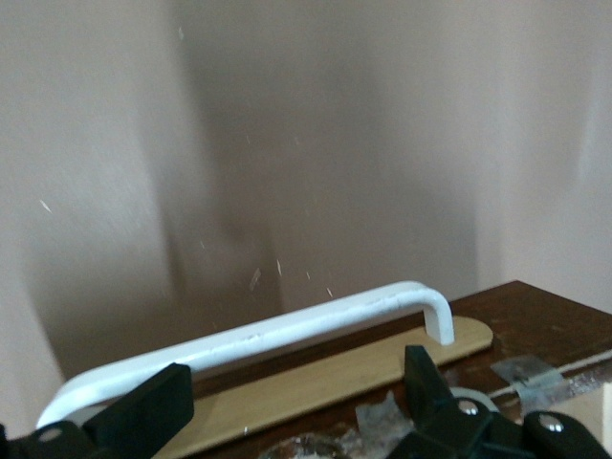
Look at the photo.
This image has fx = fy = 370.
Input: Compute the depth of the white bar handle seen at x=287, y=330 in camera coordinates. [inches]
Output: 6.0
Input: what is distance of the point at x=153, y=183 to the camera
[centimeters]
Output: 25.9
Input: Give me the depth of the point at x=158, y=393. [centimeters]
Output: 12.4
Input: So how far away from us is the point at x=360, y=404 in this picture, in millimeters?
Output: 148
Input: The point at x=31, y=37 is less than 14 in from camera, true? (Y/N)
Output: Y
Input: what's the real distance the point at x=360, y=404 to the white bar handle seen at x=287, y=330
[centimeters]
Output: 4.1
